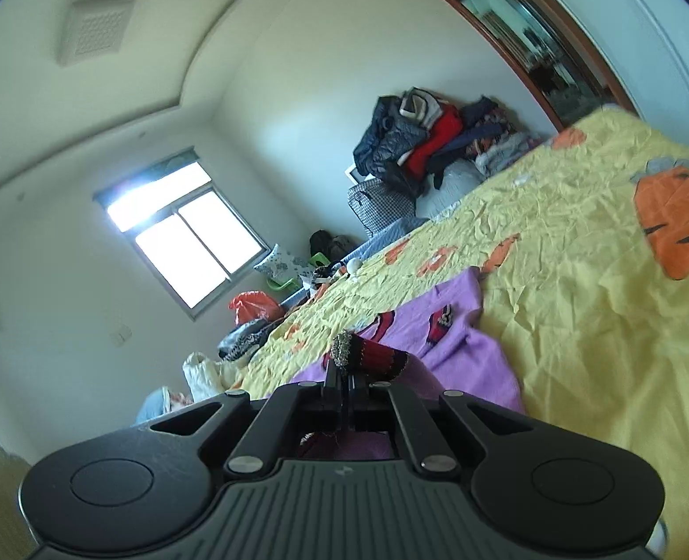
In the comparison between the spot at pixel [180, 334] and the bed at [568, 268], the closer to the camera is the bed at [568, 268].
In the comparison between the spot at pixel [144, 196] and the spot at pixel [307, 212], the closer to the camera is the spot at pixel [144, 196].
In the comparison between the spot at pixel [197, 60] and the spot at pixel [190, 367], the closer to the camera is the spot at pixel [190, 367].
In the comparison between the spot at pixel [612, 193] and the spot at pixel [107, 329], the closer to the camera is the spot at pixel [612, 193].
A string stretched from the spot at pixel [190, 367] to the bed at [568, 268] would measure 1.19 m.
